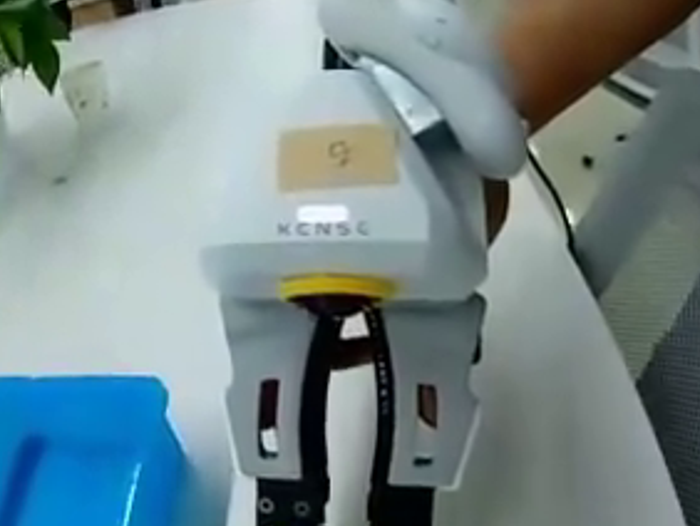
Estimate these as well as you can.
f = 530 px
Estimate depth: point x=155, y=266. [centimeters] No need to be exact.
38 centimeters.
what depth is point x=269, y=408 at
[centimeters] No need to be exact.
17 centimeters, roughly.
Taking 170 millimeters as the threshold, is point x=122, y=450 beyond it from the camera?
Yes
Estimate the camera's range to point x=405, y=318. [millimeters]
It's about 163 millimeters away.
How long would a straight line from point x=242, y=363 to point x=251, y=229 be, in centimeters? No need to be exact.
Looks like 8 centimeters.
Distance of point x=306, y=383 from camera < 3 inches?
No
